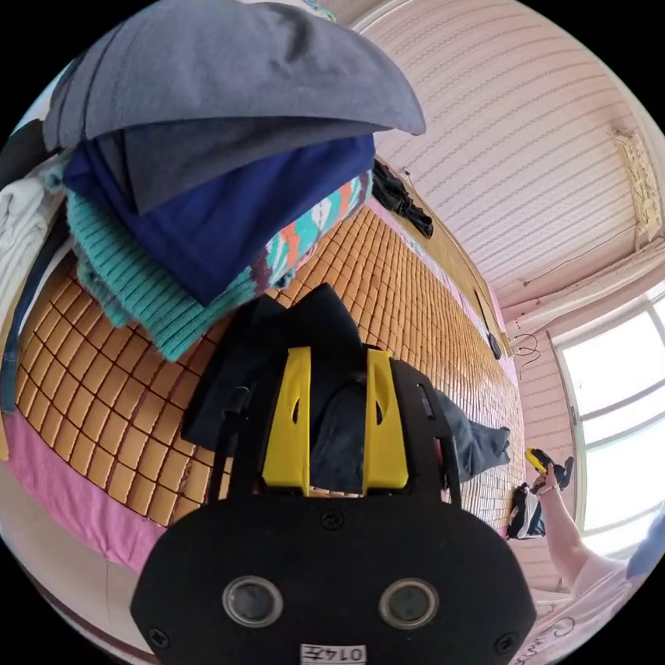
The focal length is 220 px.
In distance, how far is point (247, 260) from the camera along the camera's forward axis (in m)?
0.15

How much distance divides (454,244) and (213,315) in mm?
1772

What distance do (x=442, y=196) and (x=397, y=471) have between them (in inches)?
79.50

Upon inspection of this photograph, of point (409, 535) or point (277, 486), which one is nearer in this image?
point (409, 535)

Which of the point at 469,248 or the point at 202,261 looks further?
the point at 469,248

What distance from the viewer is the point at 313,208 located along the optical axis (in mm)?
198

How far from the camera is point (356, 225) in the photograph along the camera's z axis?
1.886ft

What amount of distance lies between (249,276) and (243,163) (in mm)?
92

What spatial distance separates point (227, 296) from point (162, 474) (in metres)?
0.19

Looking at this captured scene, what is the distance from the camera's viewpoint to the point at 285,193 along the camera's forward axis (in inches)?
6.26

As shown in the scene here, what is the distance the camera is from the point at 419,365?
486 mm

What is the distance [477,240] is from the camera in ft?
5.34

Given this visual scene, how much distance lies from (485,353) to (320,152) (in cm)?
108.8

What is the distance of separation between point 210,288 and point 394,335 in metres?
0.39

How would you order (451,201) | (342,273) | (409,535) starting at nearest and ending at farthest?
(409,535) < (342,273) < (451,201)

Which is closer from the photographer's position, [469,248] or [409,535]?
[409,535]

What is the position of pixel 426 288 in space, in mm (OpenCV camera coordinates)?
(322, -154, 702)

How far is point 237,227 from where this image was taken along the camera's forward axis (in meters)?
0.14

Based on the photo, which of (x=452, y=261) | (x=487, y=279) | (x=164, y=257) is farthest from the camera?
(x=487, y=279)

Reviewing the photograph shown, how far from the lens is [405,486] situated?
0.06 metres

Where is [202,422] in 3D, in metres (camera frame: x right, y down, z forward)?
(-0.137, 0.091, 0.193)

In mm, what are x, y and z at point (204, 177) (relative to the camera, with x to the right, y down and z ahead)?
(-83, -101, 108)

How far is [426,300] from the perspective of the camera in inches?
25.97
